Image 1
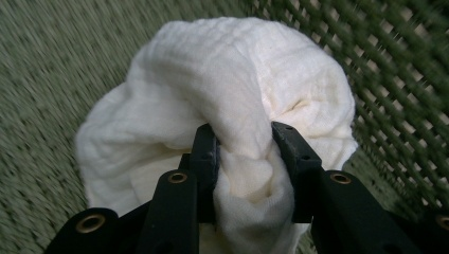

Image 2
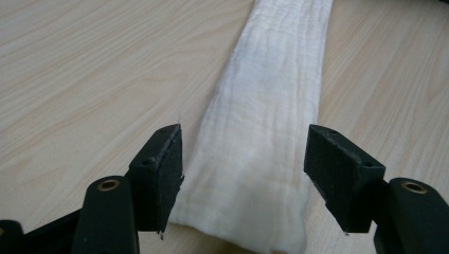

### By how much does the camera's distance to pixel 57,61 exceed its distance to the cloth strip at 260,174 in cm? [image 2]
The gap is 3.7 centimeters.

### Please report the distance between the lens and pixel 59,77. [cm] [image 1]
Roughly 15.5 centimeters from the viewpoint.

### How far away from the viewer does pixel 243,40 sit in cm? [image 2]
Approximately 20.6 centimeters.

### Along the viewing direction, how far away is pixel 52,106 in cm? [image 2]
Its depth is about 16.3 centimeters.

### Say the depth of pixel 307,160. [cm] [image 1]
I'd estimate 7.4 centimeters.

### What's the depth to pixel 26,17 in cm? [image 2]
That's 20.7 centimeters.

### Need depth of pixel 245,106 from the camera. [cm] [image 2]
Roughly 17.1 centimeters from the viewpoint.

